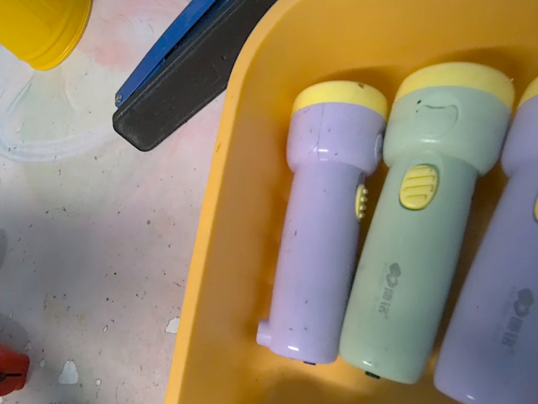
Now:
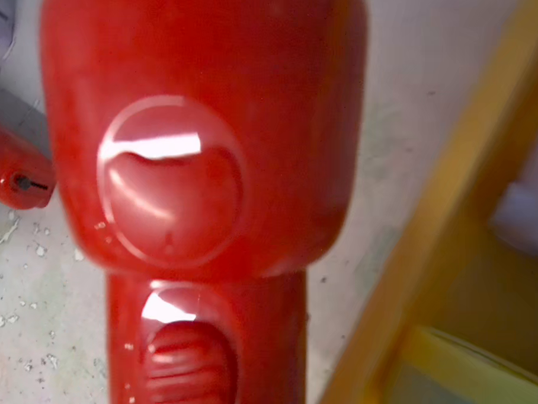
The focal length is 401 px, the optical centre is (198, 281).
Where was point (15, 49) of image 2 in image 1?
out of view
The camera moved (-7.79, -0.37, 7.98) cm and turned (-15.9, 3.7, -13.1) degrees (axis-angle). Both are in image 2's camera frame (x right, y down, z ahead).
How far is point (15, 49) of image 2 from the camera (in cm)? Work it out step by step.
Match in image 1: out of view, so can't triangulate
Depth ≈ 26.5 cm
